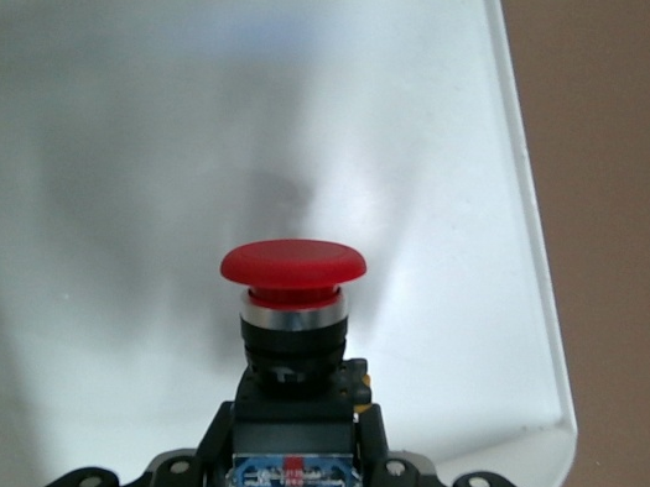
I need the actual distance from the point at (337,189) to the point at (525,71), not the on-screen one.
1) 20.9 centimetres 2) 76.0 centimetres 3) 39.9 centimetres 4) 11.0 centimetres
1)
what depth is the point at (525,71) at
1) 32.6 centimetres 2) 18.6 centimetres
1)
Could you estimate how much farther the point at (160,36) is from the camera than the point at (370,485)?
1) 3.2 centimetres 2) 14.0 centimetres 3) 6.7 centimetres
3)
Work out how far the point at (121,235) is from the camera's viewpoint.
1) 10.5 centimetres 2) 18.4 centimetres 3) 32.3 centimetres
2)
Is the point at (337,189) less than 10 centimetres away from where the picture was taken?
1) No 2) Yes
1)
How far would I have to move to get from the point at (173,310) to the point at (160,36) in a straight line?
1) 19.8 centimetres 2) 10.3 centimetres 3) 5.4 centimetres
2)
